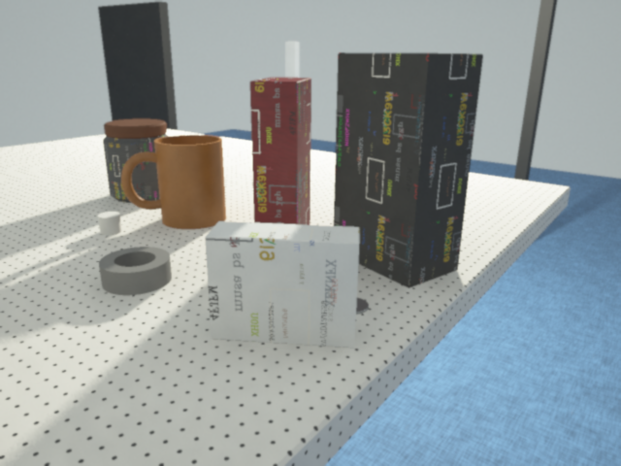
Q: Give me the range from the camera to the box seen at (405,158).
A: roughly 37.3 cm
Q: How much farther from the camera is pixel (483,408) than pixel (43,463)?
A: roughly 119.2 cm
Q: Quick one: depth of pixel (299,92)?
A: roughly 42.1 cm
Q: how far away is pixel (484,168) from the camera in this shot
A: roughly 445.9 cm
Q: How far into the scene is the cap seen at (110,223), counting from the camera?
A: roughly 50.4 cm
